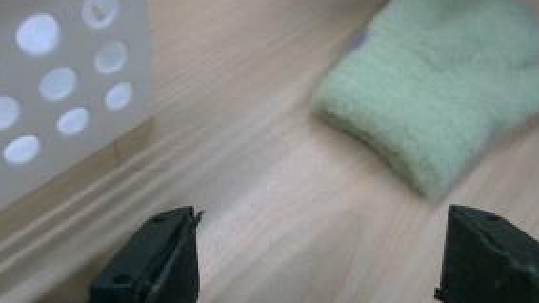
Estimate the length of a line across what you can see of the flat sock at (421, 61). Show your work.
Real size ≈ 6.9 cm
Edges: (371, 21), (507, 131)
Apparent size = √((507 - 371)² + (131 - 21)²) = 175 px
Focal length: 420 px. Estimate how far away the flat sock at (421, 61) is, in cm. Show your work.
Depth = focal length · real size / apparent size = 420 · 6.9 / 175 = 16.6 cm
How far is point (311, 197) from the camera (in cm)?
14.3
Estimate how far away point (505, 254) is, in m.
0.07
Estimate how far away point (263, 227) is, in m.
0.14
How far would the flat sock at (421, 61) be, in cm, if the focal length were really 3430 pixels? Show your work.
Depth = focal length · real size / apparent size = 3430 · 6.9 / 175 = 135.2 cm
